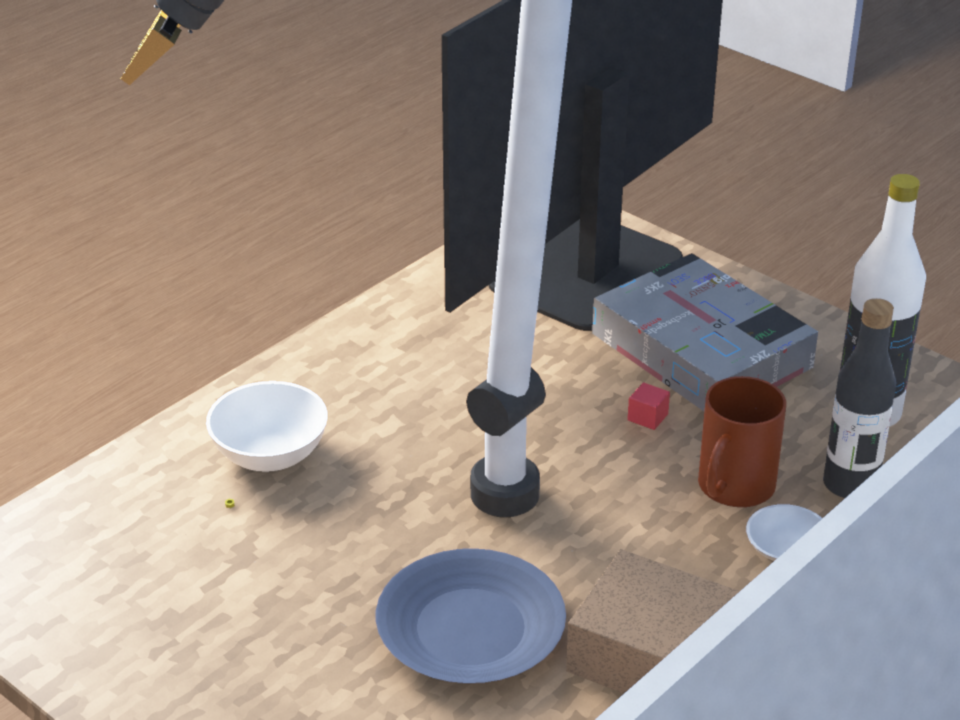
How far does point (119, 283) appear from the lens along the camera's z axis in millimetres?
3845

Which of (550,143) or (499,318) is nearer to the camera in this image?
(550,143)

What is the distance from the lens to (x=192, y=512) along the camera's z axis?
1935mm

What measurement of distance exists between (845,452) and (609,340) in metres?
0.363

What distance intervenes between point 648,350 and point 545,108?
0.549 meters

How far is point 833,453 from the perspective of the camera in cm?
193.7

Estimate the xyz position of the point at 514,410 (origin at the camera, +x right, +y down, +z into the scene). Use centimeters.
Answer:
(3.5, 5.1, 184.5)

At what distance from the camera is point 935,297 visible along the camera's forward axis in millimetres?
3806

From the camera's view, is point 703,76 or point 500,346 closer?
point 500,346

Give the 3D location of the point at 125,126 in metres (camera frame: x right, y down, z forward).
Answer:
(-0.854, -0.562, 4.387)

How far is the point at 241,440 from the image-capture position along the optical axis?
2.024m

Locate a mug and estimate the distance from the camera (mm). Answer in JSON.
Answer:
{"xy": [741, 448], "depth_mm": 1895}

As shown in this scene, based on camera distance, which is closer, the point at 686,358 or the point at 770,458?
the point at 770,458

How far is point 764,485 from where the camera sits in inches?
76.13

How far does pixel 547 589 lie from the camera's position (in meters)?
1.814

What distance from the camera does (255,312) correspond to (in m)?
3.760

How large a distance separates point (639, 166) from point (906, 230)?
469 mm

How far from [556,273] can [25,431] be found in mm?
1521
